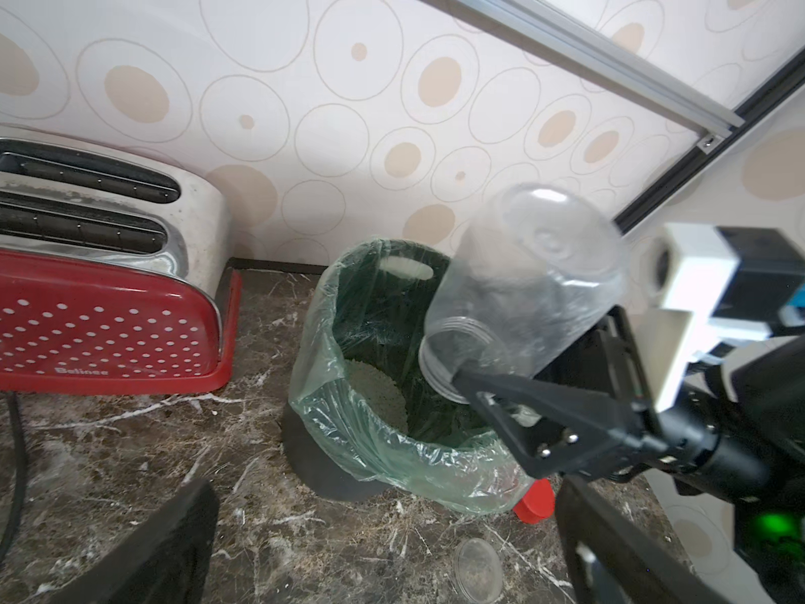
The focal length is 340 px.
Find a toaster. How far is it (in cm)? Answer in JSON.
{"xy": [72, 282], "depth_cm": 26.3}
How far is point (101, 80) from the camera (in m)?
0.35
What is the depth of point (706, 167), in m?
0.64
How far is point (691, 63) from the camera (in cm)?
50.0
